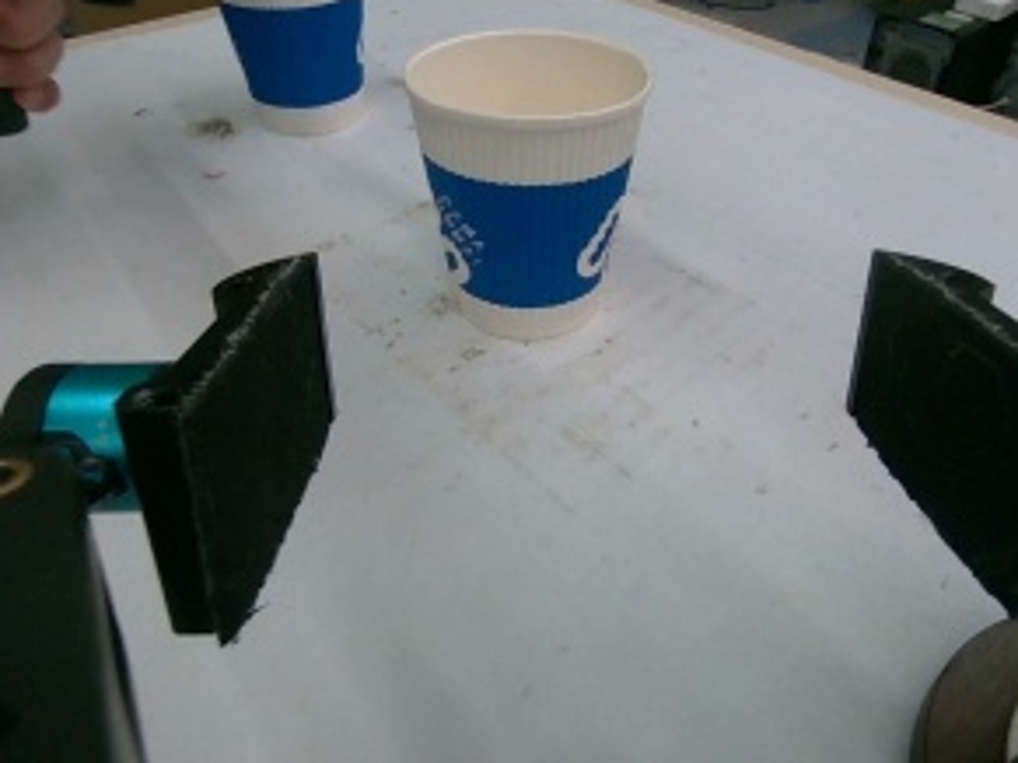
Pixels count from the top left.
What does the cup at (522, 96) measure lengthwise?
110 millimetres.
Quick check: width of the cup at (522, 96)?
It's about 64 millimetres across.
Could you estimate how far the cup at (522, 96) is from the camera?
The camera is 279 millimetres from the cup at (522, 96).
